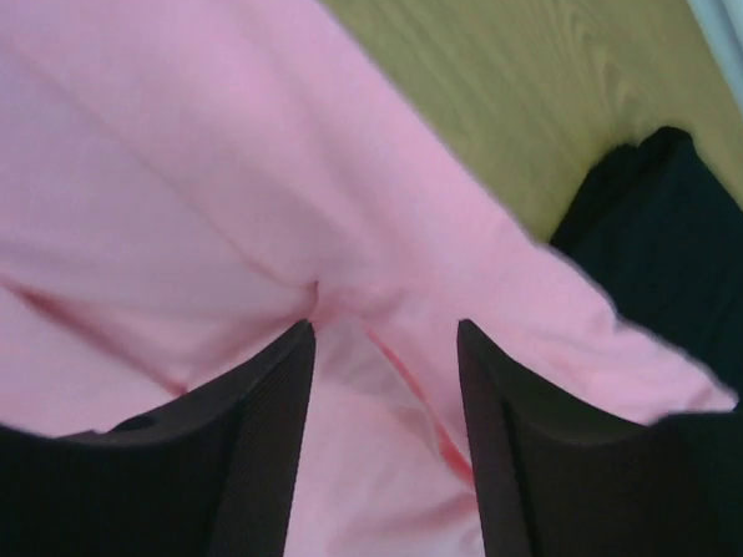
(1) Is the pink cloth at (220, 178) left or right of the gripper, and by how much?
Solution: left 6.2 centimeters
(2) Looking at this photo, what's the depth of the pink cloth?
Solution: 18.2 centimeters
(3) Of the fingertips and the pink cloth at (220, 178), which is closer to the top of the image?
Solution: the pink cloth at (220, 178)
